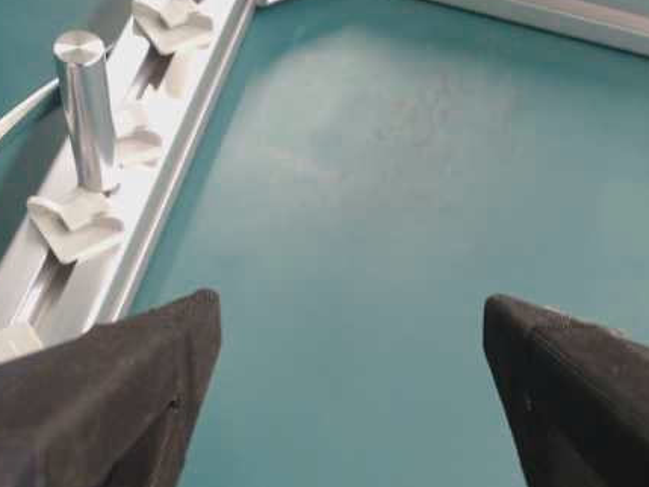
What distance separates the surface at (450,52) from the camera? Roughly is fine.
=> 36 cm.
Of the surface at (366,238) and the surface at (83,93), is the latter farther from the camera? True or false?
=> False.
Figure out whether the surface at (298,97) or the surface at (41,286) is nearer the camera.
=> The surface at (41,286).
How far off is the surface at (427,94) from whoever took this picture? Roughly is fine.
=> 35 cm.
